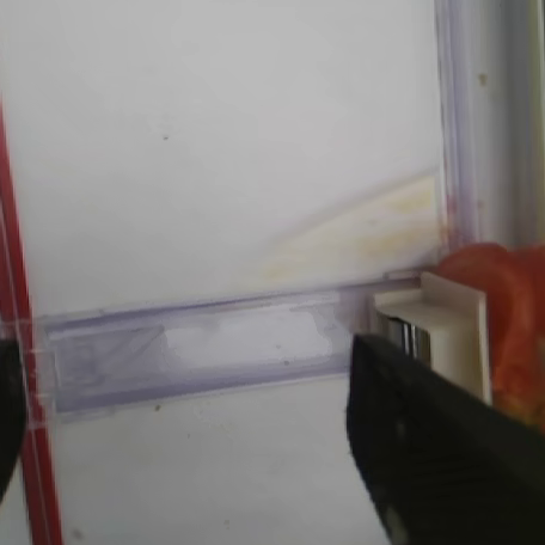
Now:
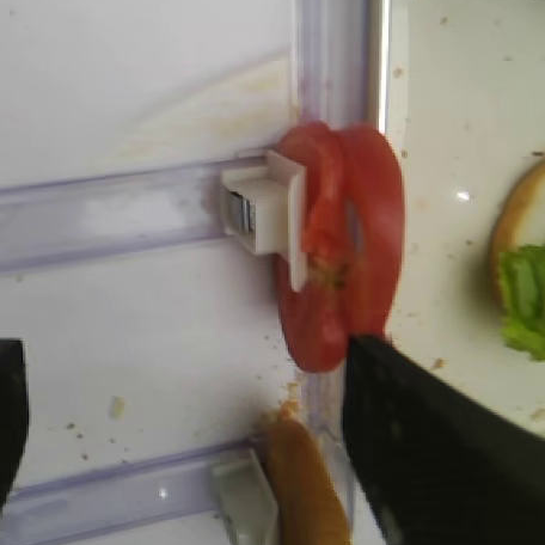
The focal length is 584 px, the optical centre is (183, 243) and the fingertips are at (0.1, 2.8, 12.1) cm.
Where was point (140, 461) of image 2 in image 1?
out of view
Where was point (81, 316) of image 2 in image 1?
[220, 452]
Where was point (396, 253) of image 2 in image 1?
out of view
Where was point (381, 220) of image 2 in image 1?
out of view
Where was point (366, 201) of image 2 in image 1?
out of view
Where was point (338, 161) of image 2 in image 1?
[528, 287]
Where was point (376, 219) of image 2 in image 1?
out of view
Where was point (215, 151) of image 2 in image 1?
[362, 272]
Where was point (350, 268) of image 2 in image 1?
out of view
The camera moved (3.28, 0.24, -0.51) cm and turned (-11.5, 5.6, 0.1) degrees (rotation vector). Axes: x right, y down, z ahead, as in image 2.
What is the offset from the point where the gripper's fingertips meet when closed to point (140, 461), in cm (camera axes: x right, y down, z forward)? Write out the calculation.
Same point in image 1: out of view, so can't triangulate
Depth ≈ 26.7 cm
Right of the camera = (x − centre x) × depth / focal length = (140 − 183) × 26.7 / 584 = -2.0 cm
Down from the camera = (y − centre y) × depth / focal length = (461 − 243) × 26.7 / 584 = 10.0 cm
Offset = (right, down, depth) − fingertips = (-2.0, 10.0, 26.7) − (0.1, 2.8, 12.1) = (-2.1, 7.2, 14.6) cm
Between the fingers? no
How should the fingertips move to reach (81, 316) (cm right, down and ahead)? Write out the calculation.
Same point in image 1: (220, 452)
Lens distortion: small
With the camera's turn undone = (220, 452) rotated by (11.5, -5.6, -0.1) degrees = (163, 327)
Parallax in x = 163 − 81 = 82 px
Pixels from centre = 163 − 183 = -20 px
Depth = (focal length × move right − pixels from centre × move ahead) / parallax = (584 × 3.28 − (-20) × (-0.51)) / 82 = (1915.52 − 10.2) / 82 = 1905.32 / 82 = 23.2 cm
Right of the camera = (x − centre x) × depth / focal length = (81 − 183) × 23.2 / 584 = -4.1 cm
Down from the camera = (y − centre y) × depth / focal length = (316 − 243) × 23.2 / 584 = 2.9 cm
Offset = (right, down, depth) − fingertips = (-4.1, 2.9, 23.2) − (0.1, 2.8, 12.1) = (-4.2, 0.1, 11.1) cm
Between the fingers? no
